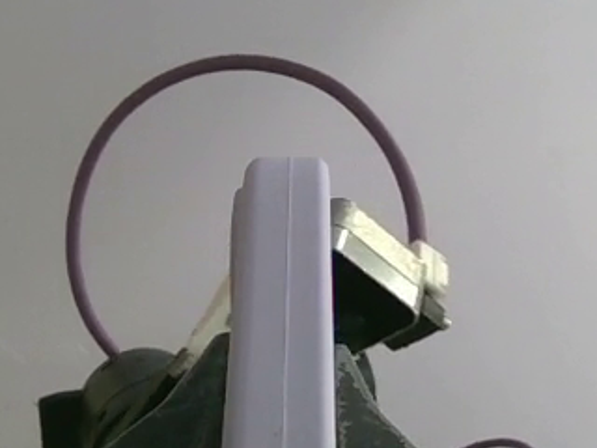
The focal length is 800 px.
foreground pick, pixel 241,75 vs pixel 258,333: pixel 258,333
measured depth of pixel 467,269: 86.6 centimetres
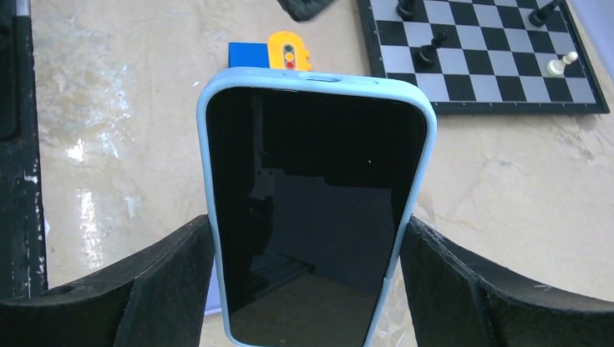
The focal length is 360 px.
foreground pick, pixel 582,139 vs pixel 33,284: pixel 33,284
measured depth of pixel 28,183: 30.5 centimetres
